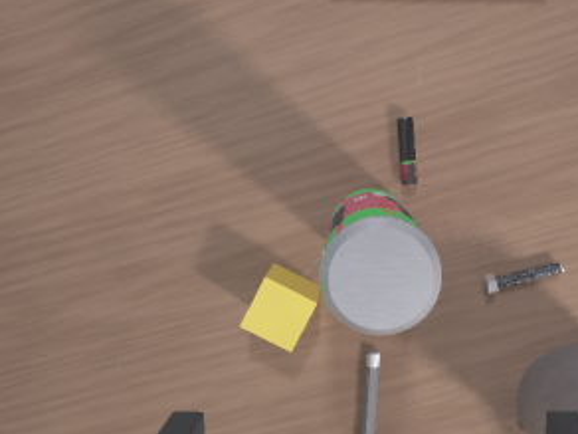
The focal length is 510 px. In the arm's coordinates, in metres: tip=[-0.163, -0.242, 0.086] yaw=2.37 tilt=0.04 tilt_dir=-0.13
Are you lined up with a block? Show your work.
Block: pixel (282, 308)
Where the gripper would land: (365, 313)
Error right in the picture ≈ -0.050 m
Error up in the picture ≈ -0.030 m
Picture right, in the arm's axes = (cos(yaw), sin(yaw)) = (cos(2.37), sin(2.37)) = (-0.717, 0.697)
Picture up, in the arm's axes = (-sin(yaw), cos(yaw)) = (-0.697, -0.717)
Move = error right × picture right + error up × picture up = -0.050 × (-0.717, 0.697) + (-0.030) × (-0.697, -0.717) = (0.057, -0.013) m
New position = tip + move = (-0.163, -0.242) + (0.057, -0.013) = (-0.106, -0.255) m
Length of the move = √(0.057² + (-0.013)²) = 0.058 m
Lined up (within 0.02 m)? 0.058 ≥ 0.02, so no
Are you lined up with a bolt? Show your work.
Bolt: pixel (519, 276)
Where the gripper would land: (365, 313)
Error right in the picture ≈ 0.107 m
Error up in the picture ≈ -0.018 m (measured in the arm's xy plane; from this camera angle, the point appears above the landing spot)
Picture right, in the arm's axes = (cos(yaw), sin(yaw)) = (cos(2.37), sin(2.37)) = (-0.717, 0.697)
Picture up, in the arm's axes = (-sin(yaw), cos(yaw)) = (-0.697, -0.717)
Move = error right × picture right + error up × picture up = 0.107 × (-0.717, 0.697) + (-0.018) × (-0.697, -0.717) = (-0.064, 0.087) m
New position = tip + move = (-0.163, -0.242) + (-0.064, 0.087) = (-0.227, -0.155) m
Length of the move = √((-0.064)² + 0.087²) = 0.108 m
Lined up (within 0.02 m)? 0.108 ≥ 0.02, so no
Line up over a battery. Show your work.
Battery: pixel (406, 149)
Where the gripper would land: (365, 313)
Error right in the picture ≈ 0.031 m
Error up in the picture ≈ 0.067 m
Picture right, in the arm's axes = (cos(yaw), sin(yaw)) = (cos(2.37), sin(2.37)) = (-0.717, 0.697)
Picture up, in the arm's axes = (-sin(yaw), cos(yaw)) = (-0.697, -0.717)
Move = error right × picture right + error up × picture up = 0.031 × (-0.717, 0.697) + 0.067 × (-0.697, -0.717) = (-0.069, -0.026) m
New position = tip + move = (-0.163, -0.242) + (-0.069, -0.026) = (-0.232, -0.268) m
Length of the move = √((-0.069)² + (-0.026)²) = 0.074 m
Already lined up (within 0.02 m)? 0.074 ≥ 0.02, so no
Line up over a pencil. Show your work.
Pencil: pixel (369, 417)
Where the gripper would land: (365, 313)
Error right in the picture ≈ 0.007 m
Error up in the picture ≈ -0.120 m
Picture right, in the arm's axes = (cos(yaw), sin(yaw)) = (cos(2.37), sin(2.37)) = (-0.717, 0.697)
Picture up, in the arm's axes = (-sin(yaw), cos(yaw)) = (-0.697, -0.717)
Move = error right × picture right + error up × picture up = 0.007 × (-0.717, 0.697) + (-0.120) × (-0.697, -0.717) = (0.079, 0.091) m
New position = tip + move = (-0.163, -0.242) + (0.079, 0.091) = (-0.084, -0.151) m
Length of the move = √(0.079² + 0.091²) = 0.121 m
Already lined up (within 0.02 m)? 0.121 ≥ 0.02, so no
